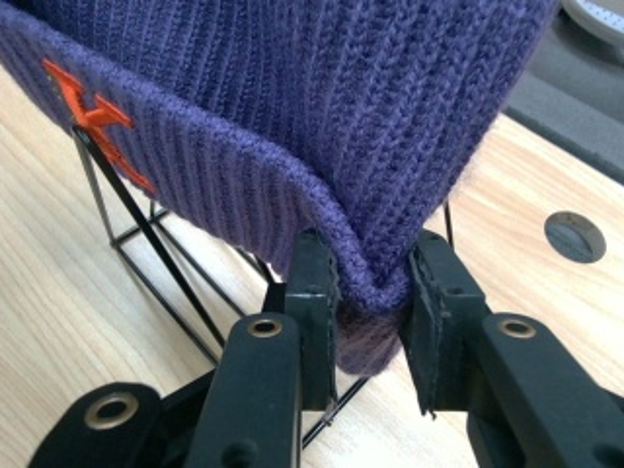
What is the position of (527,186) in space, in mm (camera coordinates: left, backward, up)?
(-186, -356, 41)

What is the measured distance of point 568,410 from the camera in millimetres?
47

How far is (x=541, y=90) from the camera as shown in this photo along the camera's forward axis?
135.6 cm

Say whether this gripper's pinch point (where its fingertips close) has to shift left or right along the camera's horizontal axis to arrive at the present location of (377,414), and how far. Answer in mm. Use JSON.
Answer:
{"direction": "right", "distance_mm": 26}

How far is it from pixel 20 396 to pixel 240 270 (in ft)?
0.480

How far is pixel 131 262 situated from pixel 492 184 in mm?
292

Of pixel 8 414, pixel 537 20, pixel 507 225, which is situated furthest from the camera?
pixel 507 225

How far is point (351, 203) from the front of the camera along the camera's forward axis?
0.080 metres

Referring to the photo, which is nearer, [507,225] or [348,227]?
[348,227]

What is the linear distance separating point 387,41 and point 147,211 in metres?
0.293

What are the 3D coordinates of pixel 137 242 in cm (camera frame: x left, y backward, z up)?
(12.5, -31.0, -0.6)

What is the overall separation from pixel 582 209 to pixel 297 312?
14.35 inches

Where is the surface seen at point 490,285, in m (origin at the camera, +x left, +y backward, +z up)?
(-0.130, -0.303, -0.038)

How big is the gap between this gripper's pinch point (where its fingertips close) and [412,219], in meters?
0.037

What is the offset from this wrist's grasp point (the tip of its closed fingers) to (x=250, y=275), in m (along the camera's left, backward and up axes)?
(0.056, -0.187, -0.023)

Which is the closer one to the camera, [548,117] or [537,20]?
[537,20]

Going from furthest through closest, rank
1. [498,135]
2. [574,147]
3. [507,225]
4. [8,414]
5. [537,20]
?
1. [574,147]
2. [498,135]
3. [507,225]
4. [8,414]
5. [537,20]

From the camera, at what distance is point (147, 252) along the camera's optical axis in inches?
12.05

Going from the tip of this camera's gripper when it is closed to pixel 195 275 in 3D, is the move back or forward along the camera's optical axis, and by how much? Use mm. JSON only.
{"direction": "forward", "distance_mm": 186}

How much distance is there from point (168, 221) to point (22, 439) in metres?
0.157

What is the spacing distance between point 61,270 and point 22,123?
156 mm

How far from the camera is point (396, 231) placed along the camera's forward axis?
0.255 ft

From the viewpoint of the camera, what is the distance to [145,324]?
0.278m

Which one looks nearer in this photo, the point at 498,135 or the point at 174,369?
the point at 174,369

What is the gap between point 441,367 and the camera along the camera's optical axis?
67mm

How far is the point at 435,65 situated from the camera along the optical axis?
0.065 meters

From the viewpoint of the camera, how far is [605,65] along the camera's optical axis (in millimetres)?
1446
